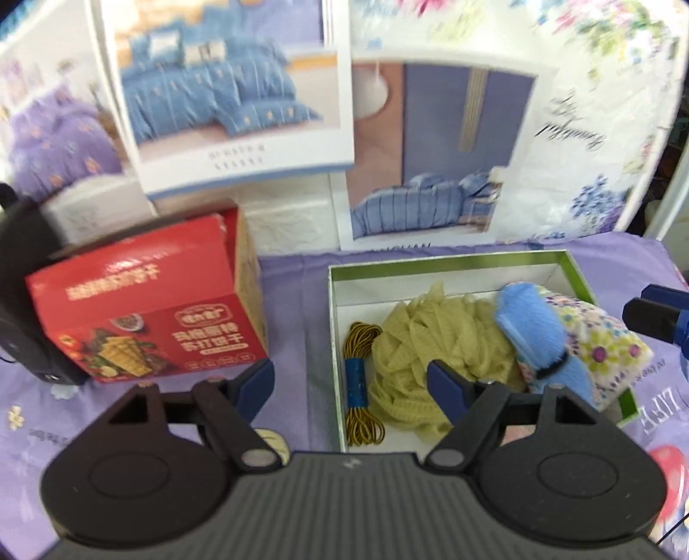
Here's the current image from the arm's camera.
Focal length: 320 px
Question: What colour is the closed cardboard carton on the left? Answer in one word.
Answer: Red

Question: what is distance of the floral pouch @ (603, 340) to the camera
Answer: 232 mm.

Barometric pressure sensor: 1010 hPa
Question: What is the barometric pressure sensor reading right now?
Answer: 1010 hPa

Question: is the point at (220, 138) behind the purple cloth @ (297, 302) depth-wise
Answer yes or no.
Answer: No.

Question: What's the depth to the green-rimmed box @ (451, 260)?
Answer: 316 mm.

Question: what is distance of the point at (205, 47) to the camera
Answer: 179 mm.

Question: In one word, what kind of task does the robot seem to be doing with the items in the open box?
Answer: Sorting

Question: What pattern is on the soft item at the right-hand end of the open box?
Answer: Colourful flowers

